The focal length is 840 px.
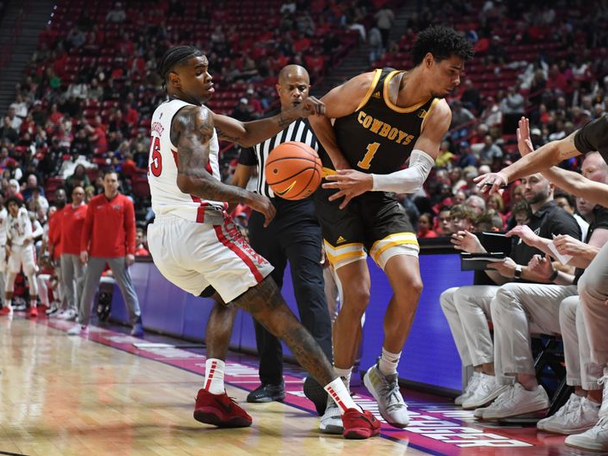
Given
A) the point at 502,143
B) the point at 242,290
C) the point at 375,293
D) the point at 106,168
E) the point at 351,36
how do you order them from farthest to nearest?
1. the point at 351,36
2. the point at 106,168
3. the point at 502,143
4. the point at 375,293
5. the point at 242,290

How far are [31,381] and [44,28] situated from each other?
23.2 meters

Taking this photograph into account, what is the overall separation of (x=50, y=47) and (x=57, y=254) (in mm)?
13952

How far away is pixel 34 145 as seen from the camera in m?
21.3

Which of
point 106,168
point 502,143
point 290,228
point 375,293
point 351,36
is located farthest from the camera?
point 351,36

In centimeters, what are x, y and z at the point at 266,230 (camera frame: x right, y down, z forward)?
(-24, 2, 548)

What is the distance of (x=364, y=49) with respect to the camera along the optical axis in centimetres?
2352

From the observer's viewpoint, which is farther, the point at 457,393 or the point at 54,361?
the point at 54,361

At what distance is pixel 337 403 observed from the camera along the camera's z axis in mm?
4160

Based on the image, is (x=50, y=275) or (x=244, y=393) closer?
(x=244, y=393)

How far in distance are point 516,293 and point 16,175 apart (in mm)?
16823

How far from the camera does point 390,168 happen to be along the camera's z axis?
4762mm

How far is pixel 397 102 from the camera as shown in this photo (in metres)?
4.59

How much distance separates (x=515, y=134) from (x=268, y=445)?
12185 mm

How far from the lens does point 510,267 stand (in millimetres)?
5196

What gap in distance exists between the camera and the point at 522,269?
5.18 meters

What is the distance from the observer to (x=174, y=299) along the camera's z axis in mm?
10952

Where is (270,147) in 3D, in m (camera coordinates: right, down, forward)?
(-0.21, -0.52, 5.41)

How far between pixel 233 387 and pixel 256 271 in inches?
84.5

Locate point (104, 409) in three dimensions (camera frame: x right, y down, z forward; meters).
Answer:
(-1.19, 1.08, 5.03)

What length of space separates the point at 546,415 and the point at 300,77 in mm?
2515

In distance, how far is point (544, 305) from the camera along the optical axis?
16.3ft

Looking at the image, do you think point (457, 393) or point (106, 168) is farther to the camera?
point (106, 168)
